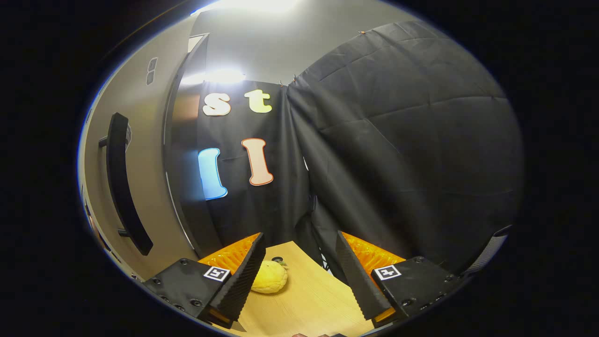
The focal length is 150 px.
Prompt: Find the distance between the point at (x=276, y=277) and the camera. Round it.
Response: 44 cm

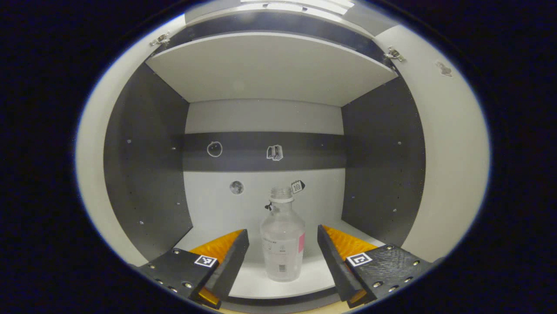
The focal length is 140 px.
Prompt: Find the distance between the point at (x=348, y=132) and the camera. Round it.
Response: 40 cm

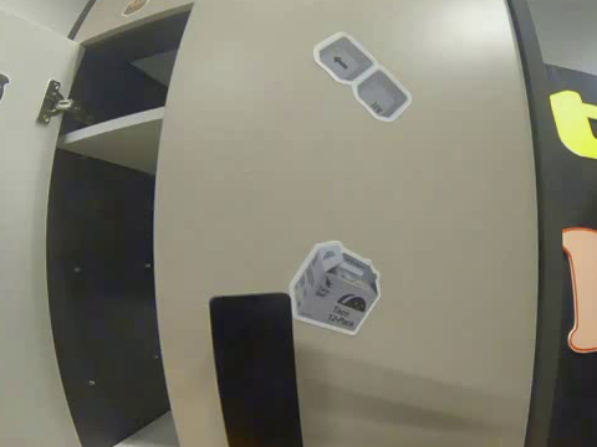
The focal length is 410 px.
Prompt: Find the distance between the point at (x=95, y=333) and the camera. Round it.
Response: 44 cm

